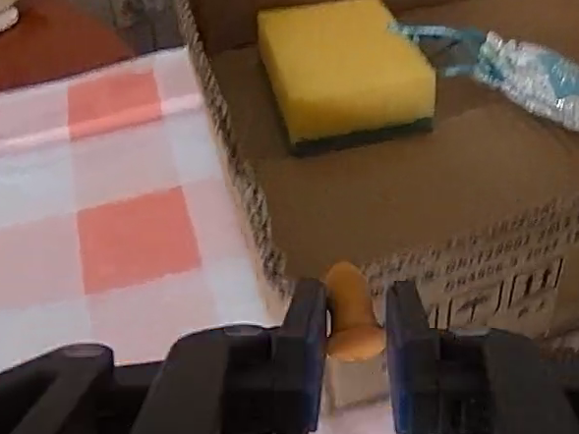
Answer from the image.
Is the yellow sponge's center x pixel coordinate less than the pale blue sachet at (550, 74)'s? yes
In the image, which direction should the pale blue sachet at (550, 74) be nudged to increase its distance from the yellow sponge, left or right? right
